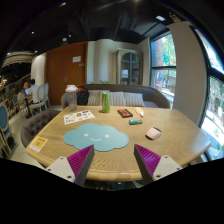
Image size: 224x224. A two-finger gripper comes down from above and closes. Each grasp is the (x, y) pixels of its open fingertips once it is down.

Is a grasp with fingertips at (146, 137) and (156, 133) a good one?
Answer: No

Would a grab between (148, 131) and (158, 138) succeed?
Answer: Yes

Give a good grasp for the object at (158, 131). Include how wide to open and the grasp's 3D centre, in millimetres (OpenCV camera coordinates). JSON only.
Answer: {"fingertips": [[145, 132], [157, 139]], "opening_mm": 76, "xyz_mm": [197, 123, 400]}

